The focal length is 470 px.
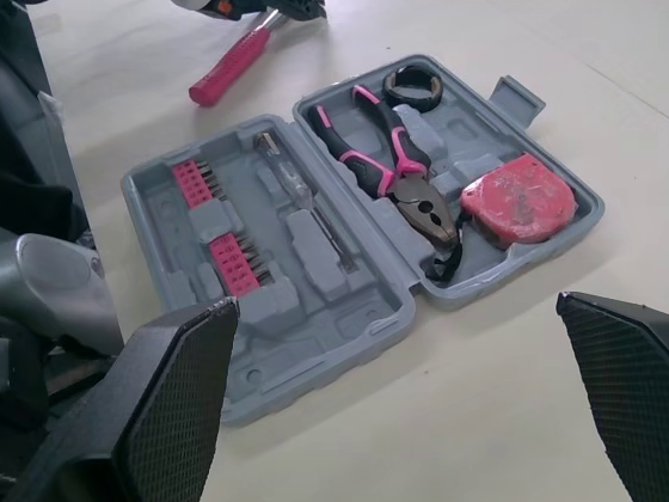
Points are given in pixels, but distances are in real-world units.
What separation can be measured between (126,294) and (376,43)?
11.99 inches

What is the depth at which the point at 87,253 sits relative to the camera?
1.455ft

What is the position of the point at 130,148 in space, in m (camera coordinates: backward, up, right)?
(-0.376, 0.080, -0.159)

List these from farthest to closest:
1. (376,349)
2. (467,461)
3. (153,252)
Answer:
(153,252) → (376,349) → (467,461)

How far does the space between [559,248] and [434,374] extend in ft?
0.33

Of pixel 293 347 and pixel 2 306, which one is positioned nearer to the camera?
pixel 293 347

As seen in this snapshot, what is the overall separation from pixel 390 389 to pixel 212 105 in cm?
28.1

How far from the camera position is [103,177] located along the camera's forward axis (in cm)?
35.8

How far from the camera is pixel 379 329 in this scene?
0.23 metres

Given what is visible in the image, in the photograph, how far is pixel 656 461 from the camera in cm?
6.8

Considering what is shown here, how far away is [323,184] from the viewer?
299 millimetres

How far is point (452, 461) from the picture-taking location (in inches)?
8.37

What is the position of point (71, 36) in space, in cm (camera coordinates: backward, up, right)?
(-49.3, 21.8, -26.8)

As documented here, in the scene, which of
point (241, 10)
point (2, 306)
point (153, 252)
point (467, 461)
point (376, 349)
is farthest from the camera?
point (241, 10)

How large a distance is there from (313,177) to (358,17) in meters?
0.24

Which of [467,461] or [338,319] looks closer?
[467,461]

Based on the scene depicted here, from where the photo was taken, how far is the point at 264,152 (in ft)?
1.11

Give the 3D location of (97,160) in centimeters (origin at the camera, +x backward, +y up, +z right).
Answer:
(-37.1, 6.9, -18.3)

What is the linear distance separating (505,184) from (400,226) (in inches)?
2.74

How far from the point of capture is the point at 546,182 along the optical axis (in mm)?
277

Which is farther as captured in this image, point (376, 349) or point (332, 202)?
point (332, 202)

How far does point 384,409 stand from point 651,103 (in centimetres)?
30.8

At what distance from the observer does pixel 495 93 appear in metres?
0.33
